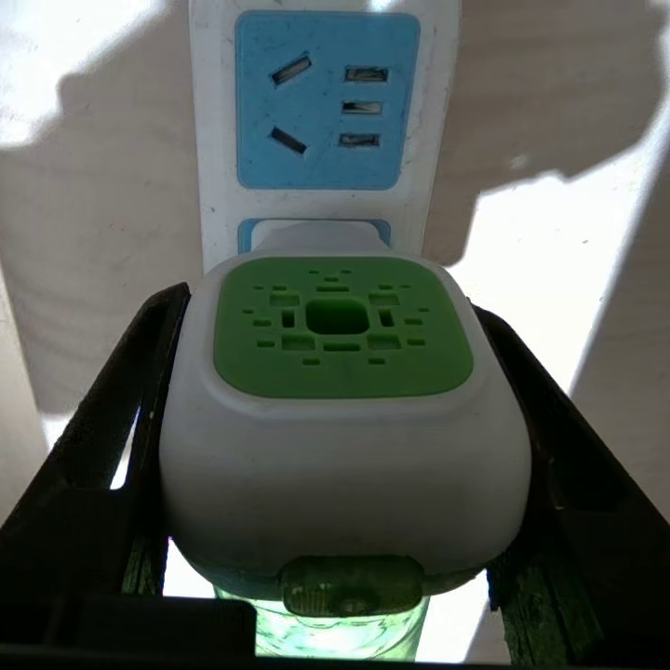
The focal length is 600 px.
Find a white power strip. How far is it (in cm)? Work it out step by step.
Pixel: (236, 203)
Edges: (196, 135), (440, 135)
Apparent size = 440 - 196 = 244 px
True size: about 5.1 cm
Distance from the camera = focal length * true size / apparent size = 600 * 5.1 / 244 = 12.5 cm
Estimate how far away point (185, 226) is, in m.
0.182
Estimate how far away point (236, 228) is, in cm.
13.8
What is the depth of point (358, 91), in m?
0.119
